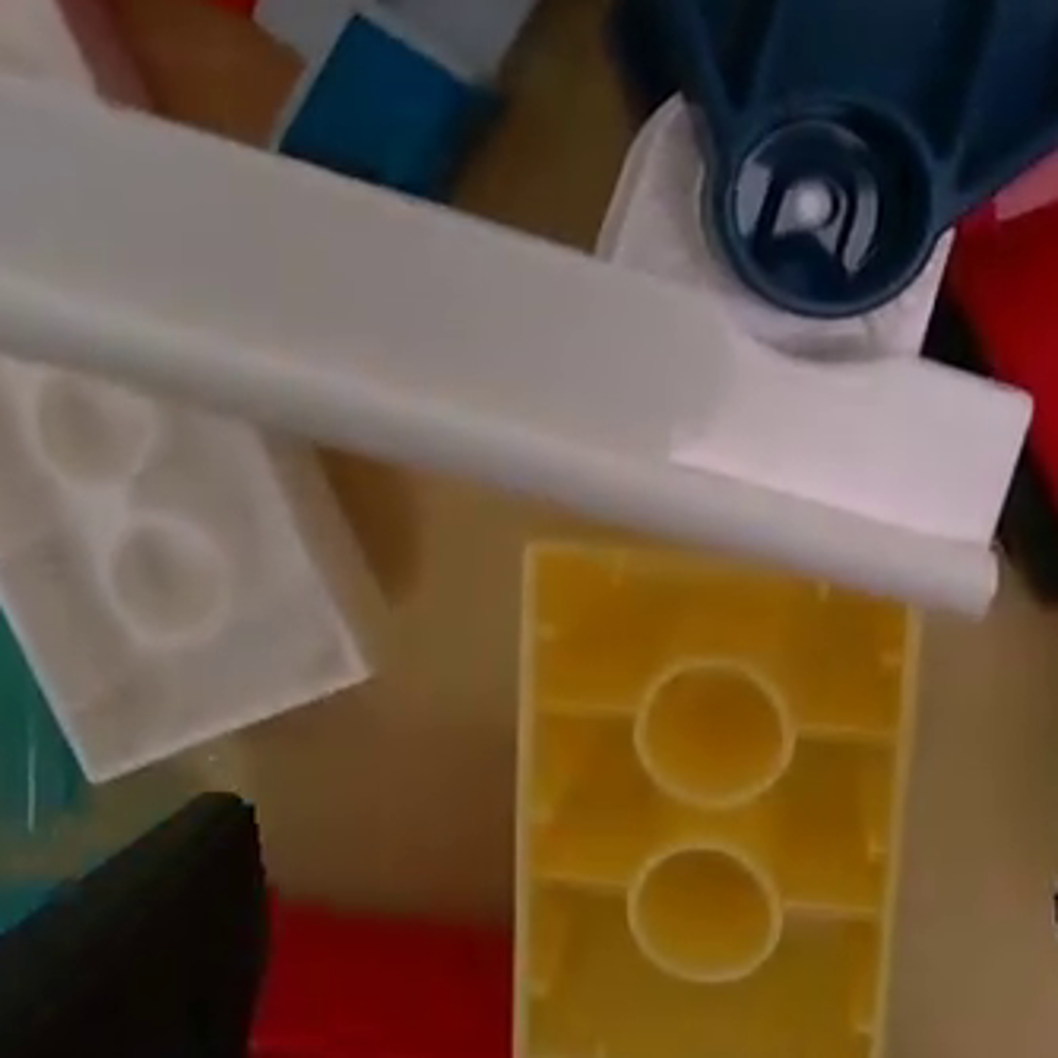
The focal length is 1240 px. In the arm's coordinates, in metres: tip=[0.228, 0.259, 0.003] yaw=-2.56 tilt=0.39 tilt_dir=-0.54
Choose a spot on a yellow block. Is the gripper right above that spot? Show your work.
Yellow block: at (711, 822)
Going straight down, the gripper lands at: (686, 804)
Error right in the picture ~ 0.002 m
Error up in the picture ~ -0.002 m
Picture right, in the arm's axes = (cos(yaw), sin(yaw)) = (cos(-2.56), sin(-2.56)) = (-0.836, -0.549)
Picture up, in the arm's axes = (-sin(yaw), cos(yaw)) = (0.549, -0.836)
Move = error right * picture right + error up * picture up = 0.002 * (-0.836, -0.549) + (-0.002) * (0.549, -0.836) = (-0.003, 0.001) m
Target = tip + move = (0.228, 0.259) + (-0.003, 0.001) = (0.225, 0.260) m
Distance to move = sqrt((-0.003)**2 + 0.001**2) = 0.003 m
Lined up (within 0.02 m)? 0.003 < 0.02, so yes
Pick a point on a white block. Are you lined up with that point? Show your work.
White block: at (96, 489)
Going straight down, the gripper lands at: (686, 804)
Error right in the picture ~ -0.056 m
Error up in the picture ~ 0.025 m
Picture right, in the arm's axes = (cos(yaw), sin(yaw)) = (cos(-2.56), sin(-2.56)) = (-0.836, -0.549)
Picture up, in the arm's axes = (-sin(yaw), cos(yaw)) = (0.549, -0.836)
Move = error right * picture right + error up * picture up = -0.056 * (-0.836, -0.549) + 0.025 * (0.549, -0.836) = (0.061, 0.010) m
Target = tip + move = (0.228, 0.259) + (0.061, 0.010) = (0.289, 0.269) m
Distance to move = sqrt(0.061**2 + 0.010**2) = 0.062 m
Lined up (within 0.02 m)? 0.062 >= 0.02, so no
